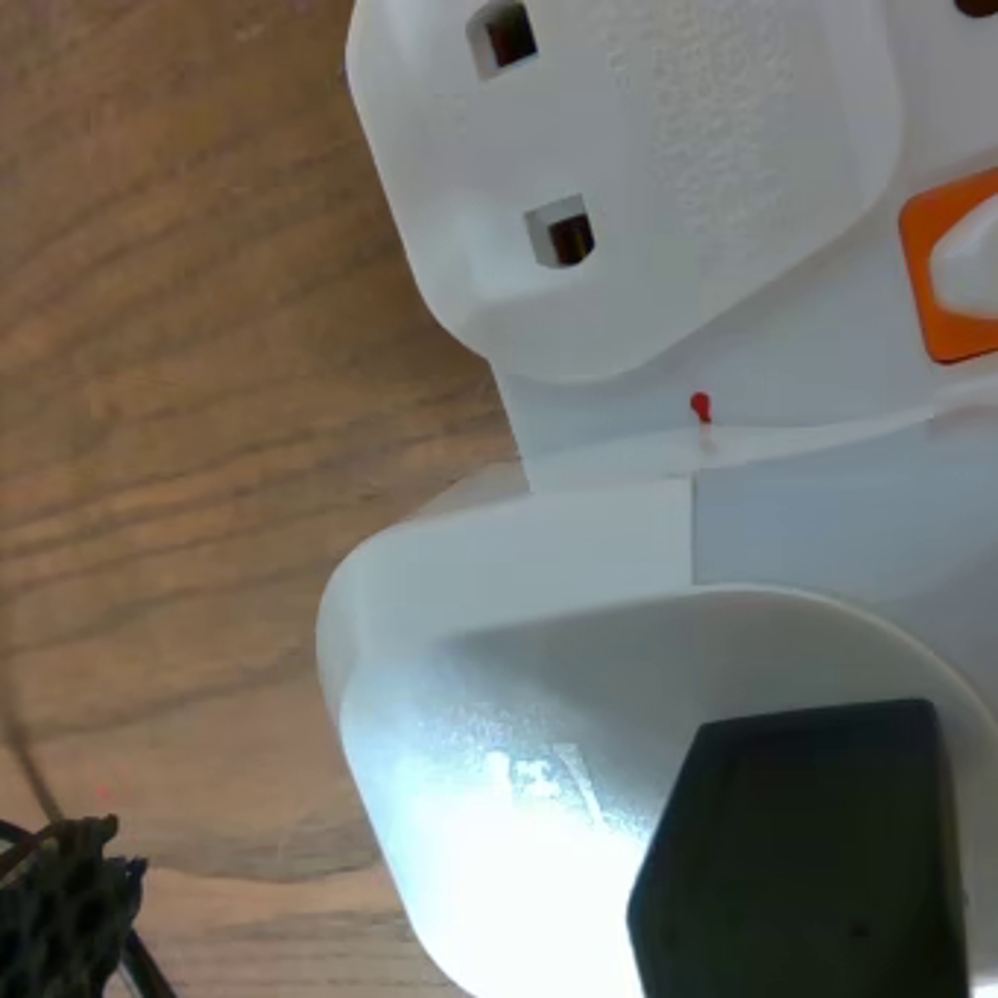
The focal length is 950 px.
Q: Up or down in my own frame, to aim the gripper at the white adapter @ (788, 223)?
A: up
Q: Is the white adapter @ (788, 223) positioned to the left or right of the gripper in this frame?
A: right
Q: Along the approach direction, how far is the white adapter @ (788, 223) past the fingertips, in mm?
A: 16
